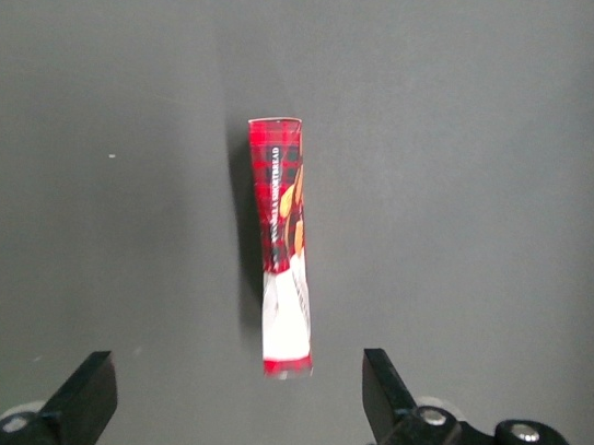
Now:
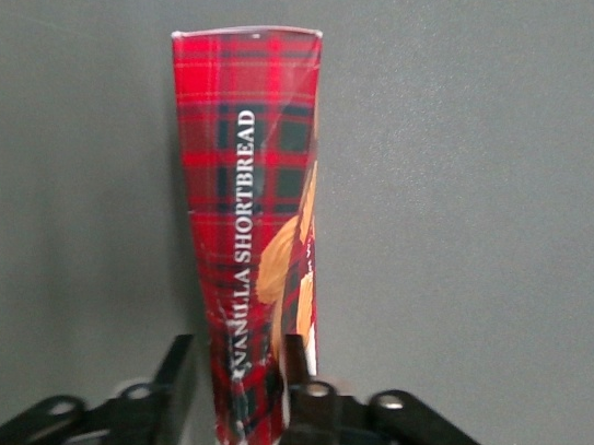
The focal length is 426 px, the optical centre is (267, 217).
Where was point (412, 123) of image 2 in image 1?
[351, 145]
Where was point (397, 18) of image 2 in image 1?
[341, 94]
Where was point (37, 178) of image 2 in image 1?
[160, 177]
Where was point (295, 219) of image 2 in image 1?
[293, 185]
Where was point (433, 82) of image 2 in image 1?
[361, 125]
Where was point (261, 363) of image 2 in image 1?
[282, 238]
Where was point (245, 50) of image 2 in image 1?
[274, 126]
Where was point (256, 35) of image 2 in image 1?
[278, 121]
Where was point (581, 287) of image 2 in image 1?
[441, 227]
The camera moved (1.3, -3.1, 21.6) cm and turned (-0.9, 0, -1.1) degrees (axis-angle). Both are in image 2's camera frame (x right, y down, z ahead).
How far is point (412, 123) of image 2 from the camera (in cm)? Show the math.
In image 1: (351, 145)
Lens distortion: small
With the camera's turn undone = (351, 145) rotated by (0.9, 0, 1.1) degrees = (353, 140)
Disparity in x = 353 − 412 = -59 px
Pixels from centre = 353 − 267 = 86 px
Depth = (focal length × move right − pixels from centre × move ahead) / disparity = (426 × 1.3 − 86 × 21.6) / (-59) = (553.8 − 1857.6) / (-59) = -1303.8 / (-59) = 22.1 cm
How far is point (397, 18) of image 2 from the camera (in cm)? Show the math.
In image 1: (341, 94)
Lens distortion: small
With the camera's turn undone = (341, 94) rotated by (0.9, 0, 1.1) degrees = (344, 88)
Disparity in y = 88 − 18 = 70 px
Pixels from centre = 88 − 217 = -129 px
Depth = (focal length × move down − pixels from centre × move ahead) / disparity = (426 × (-3.1) − (-129) × 21.6) / 70 = (-1320.6 − (-2786.4)) / 70 = 1465.8 / 70 = 20.9 cm
